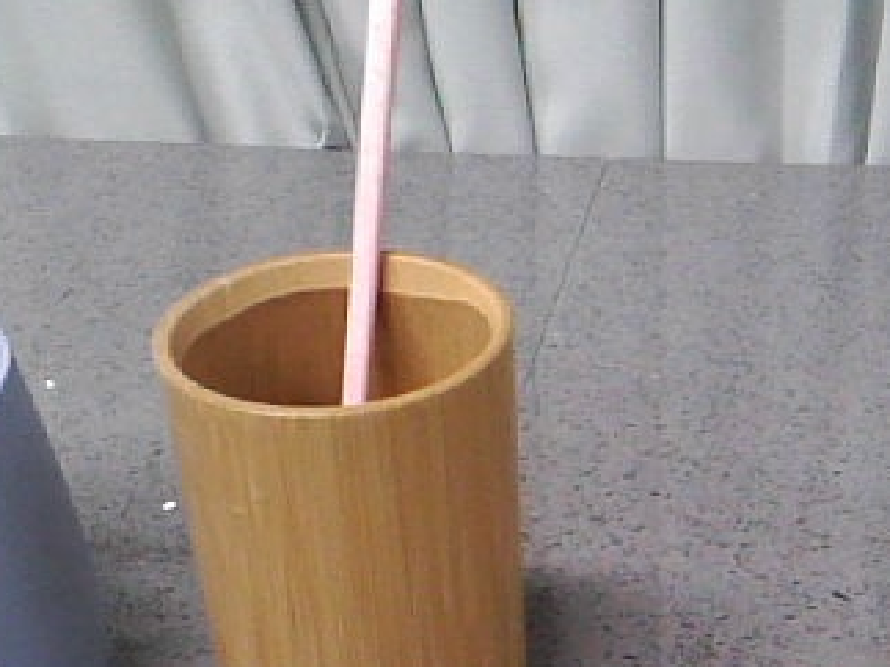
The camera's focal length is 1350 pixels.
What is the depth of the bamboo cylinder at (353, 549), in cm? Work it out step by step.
Real size: about 7.5 cm
Edge pixels: (197, 556), (519, 542)
Size in pixels = sqrt((519 - 197)^2 + (556 - 542)^2) = 322 px
Distance = focal length * real size / size in pixels = 1350 * 7.5 / 322 = 31.4 cm
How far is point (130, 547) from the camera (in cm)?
45.7
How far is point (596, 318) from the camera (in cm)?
58.8
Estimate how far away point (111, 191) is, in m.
0.722
